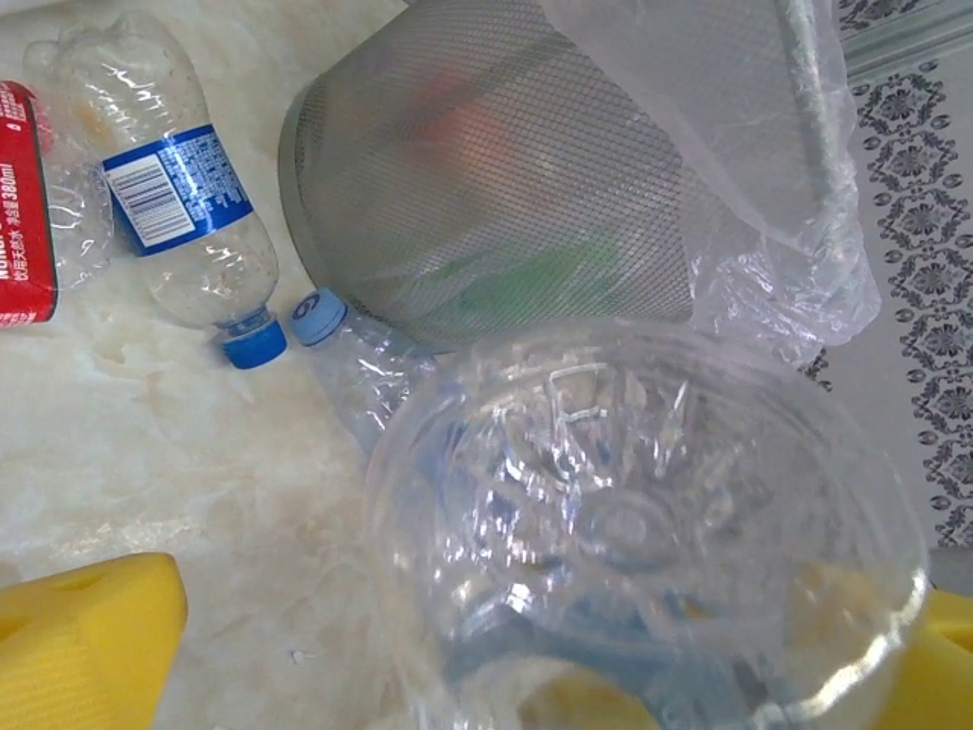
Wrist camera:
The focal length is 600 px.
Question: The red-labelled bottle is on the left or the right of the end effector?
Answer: Left.

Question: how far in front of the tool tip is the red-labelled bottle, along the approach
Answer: Roughly 13.8 cm.

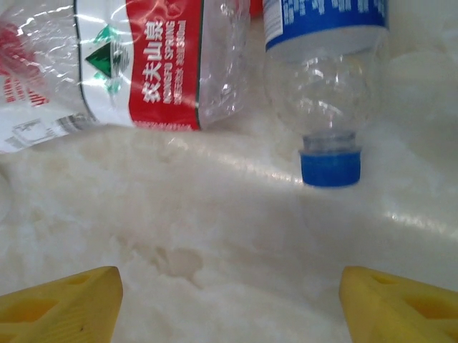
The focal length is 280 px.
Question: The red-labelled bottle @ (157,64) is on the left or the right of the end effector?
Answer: Left.

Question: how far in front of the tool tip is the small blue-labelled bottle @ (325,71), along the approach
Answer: Roughly 6.6 cm.

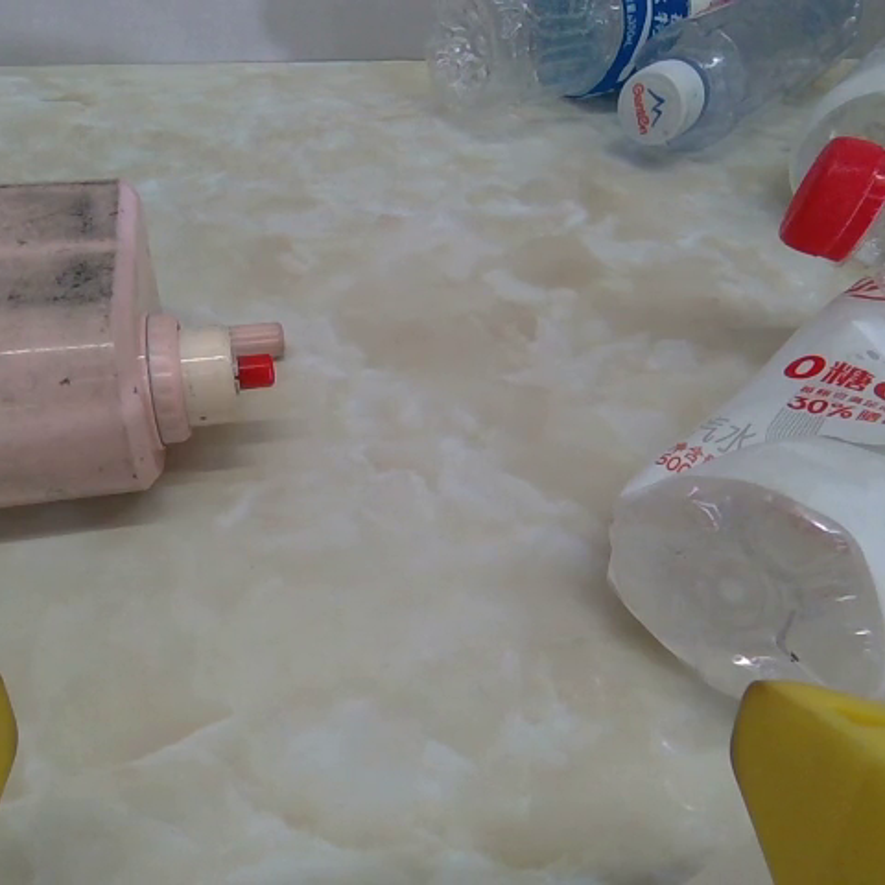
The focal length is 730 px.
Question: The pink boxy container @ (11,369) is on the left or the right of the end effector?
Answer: Left.

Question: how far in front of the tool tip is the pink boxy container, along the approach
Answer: Roughly 7.8 cm.

